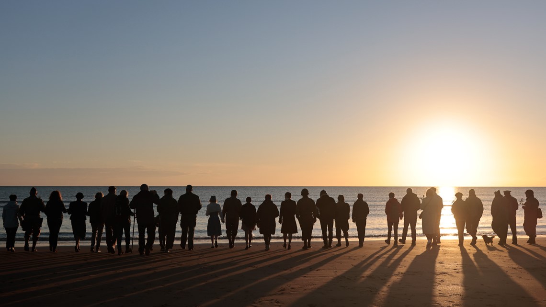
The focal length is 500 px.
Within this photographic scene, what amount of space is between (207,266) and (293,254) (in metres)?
3.60

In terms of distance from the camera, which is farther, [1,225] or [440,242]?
[1,225]

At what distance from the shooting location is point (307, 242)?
687 inches

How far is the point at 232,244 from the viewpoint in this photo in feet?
51.7

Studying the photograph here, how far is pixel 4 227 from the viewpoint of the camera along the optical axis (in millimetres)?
14922

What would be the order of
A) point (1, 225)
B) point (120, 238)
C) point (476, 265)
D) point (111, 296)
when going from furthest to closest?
point (1, 225) > point (120, 238) > point (476, 265) > point (111, 296)

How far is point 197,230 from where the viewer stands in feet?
96.4

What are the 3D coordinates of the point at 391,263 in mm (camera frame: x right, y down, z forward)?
(2772, 2565, 11703)

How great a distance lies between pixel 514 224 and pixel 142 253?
1195cm

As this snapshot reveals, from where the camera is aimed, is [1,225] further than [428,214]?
Yes

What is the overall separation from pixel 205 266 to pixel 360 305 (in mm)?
4905

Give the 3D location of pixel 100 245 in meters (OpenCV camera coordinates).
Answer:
(-6.19, 3.32, 17.98)

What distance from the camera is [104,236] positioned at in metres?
24.1

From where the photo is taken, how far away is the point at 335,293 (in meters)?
7.93

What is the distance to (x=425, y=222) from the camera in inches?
650

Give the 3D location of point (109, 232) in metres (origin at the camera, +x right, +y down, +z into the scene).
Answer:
(-4.52, 2.18, 13.84)

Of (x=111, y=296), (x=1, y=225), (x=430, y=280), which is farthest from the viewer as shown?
(x=1, y=225)

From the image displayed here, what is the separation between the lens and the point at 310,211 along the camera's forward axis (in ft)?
51.2

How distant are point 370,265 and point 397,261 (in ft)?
3.57

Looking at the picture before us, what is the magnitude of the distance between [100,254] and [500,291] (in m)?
10.1

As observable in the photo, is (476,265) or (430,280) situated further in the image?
(476,265)

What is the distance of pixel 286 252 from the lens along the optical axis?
47.6 feet

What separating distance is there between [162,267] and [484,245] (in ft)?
35.2
